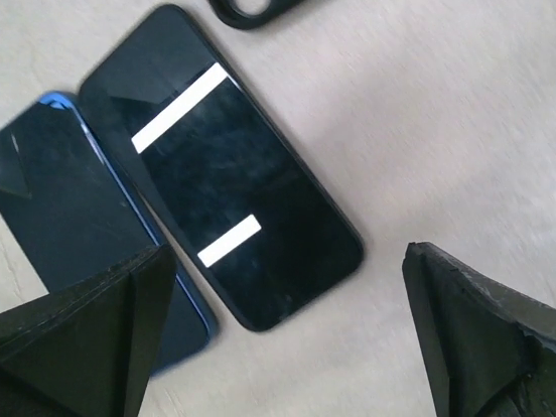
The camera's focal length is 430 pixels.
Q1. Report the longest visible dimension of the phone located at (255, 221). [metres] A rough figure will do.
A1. About 0.14m, I think.

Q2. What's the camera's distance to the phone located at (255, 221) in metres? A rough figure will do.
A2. Maybe 0.20m.

